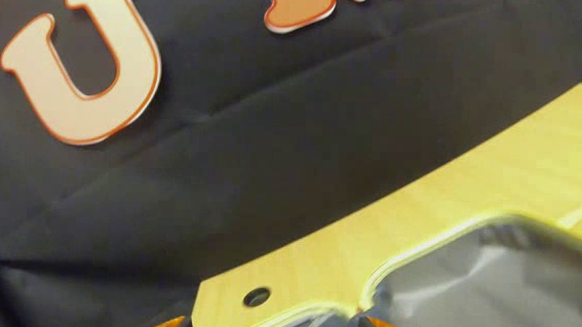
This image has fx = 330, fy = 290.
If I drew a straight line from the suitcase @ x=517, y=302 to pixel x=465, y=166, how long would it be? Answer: Looks like 43.0 cm.
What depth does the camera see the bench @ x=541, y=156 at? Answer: Its depth is about 53.4 cm.
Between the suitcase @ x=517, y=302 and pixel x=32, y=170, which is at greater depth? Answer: I think pixel x=32, y=170.
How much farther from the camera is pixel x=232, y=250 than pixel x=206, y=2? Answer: By about 15.1 cm.
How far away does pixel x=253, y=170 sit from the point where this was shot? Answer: That's 58.2 cm.
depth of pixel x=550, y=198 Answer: About 41.3 cm from the camera.
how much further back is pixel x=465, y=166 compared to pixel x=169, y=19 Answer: Something like 17.7 cm.
